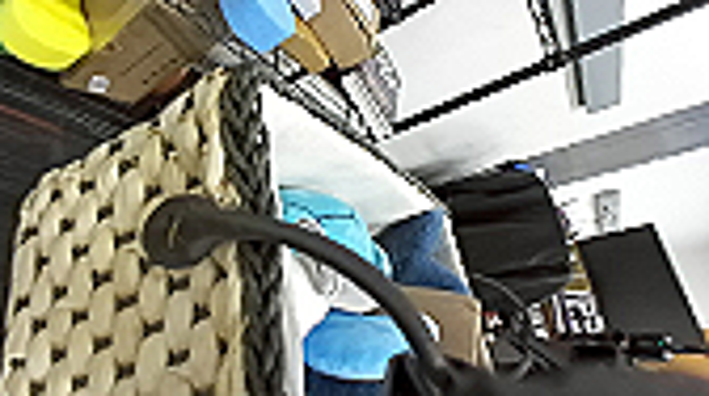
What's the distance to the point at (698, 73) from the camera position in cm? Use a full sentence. The point at (698, 73) has a depth from the camera of 136 cm.
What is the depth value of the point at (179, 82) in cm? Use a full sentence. Looking through the camera, the point at (179, 82) is about 85 cm away.
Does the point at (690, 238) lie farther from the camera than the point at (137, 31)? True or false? true
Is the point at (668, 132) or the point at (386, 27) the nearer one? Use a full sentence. In the depth comparison of the point at (668, 132) and the point at (386, 27), the closer one is the point at (386, 27).
